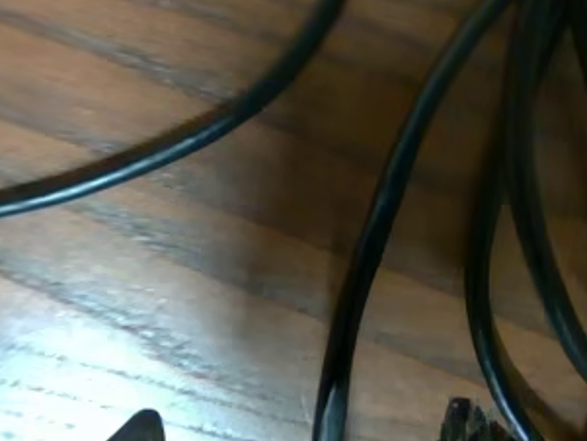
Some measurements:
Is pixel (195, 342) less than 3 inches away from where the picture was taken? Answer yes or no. No
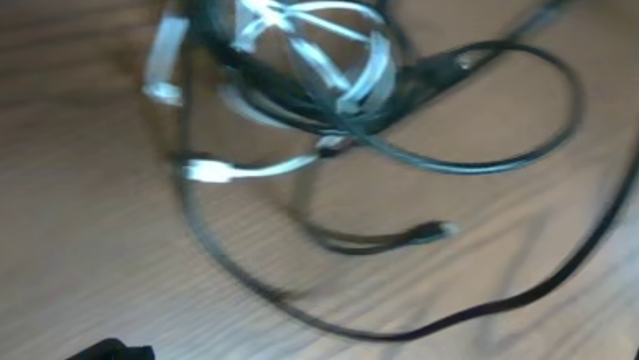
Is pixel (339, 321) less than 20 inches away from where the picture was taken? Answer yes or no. Yes
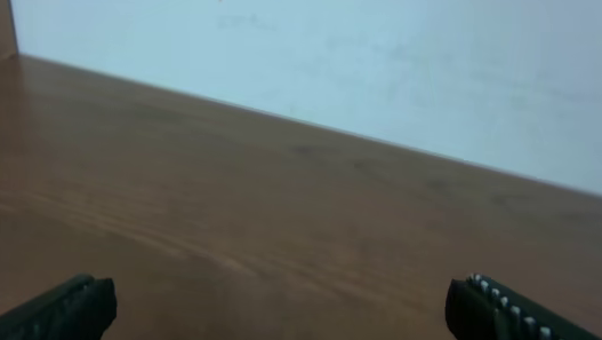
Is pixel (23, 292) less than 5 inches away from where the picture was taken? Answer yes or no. No
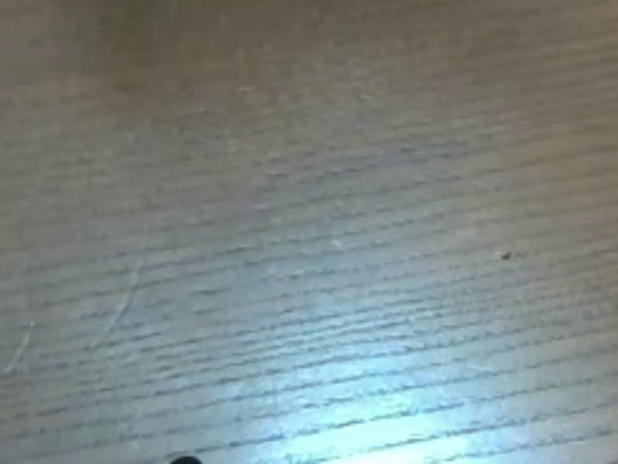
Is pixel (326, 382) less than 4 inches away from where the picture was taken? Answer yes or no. No
